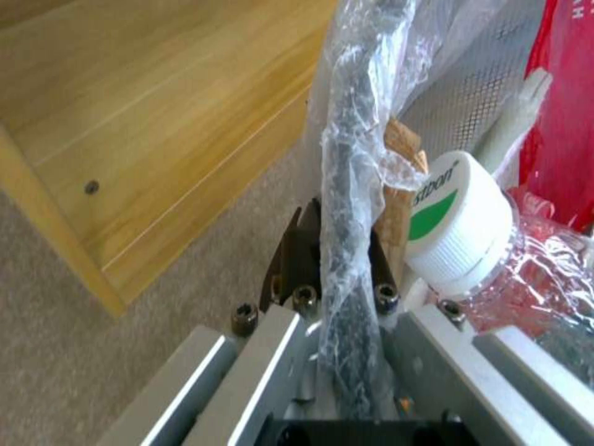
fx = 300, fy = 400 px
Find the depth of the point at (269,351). The depth is 7.9 centimeters.
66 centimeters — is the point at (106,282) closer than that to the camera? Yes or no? Yes.
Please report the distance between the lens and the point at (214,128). Close to 36.9 centimeters.
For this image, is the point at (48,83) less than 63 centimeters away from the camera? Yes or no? Yes.
